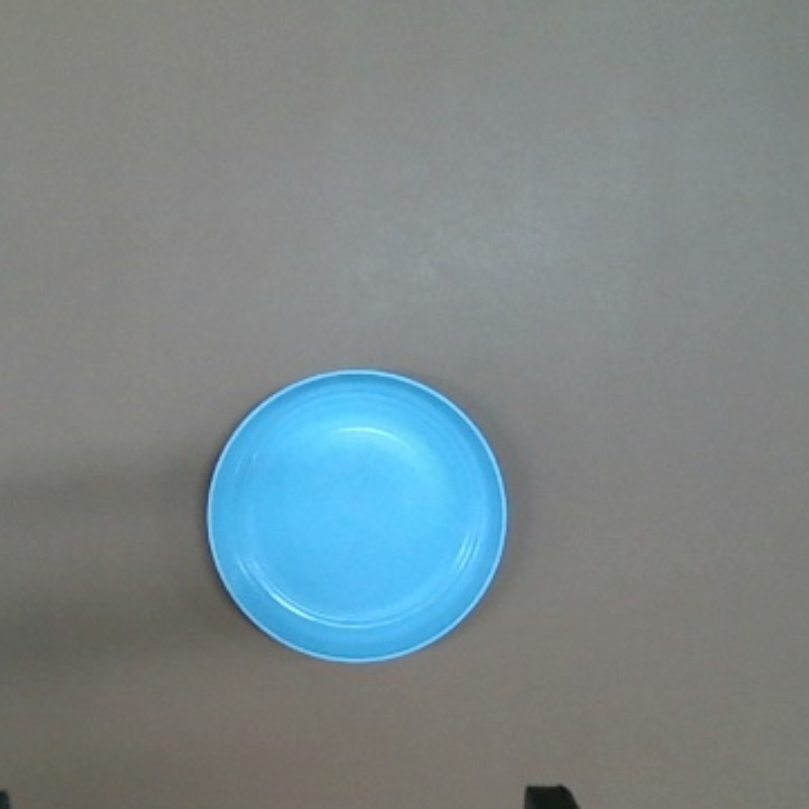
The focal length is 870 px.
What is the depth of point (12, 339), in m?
0.577
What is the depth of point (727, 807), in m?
0.629
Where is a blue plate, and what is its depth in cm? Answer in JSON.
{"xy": [355, 498], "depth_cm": 59.0}
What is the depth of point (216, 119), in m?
0.554
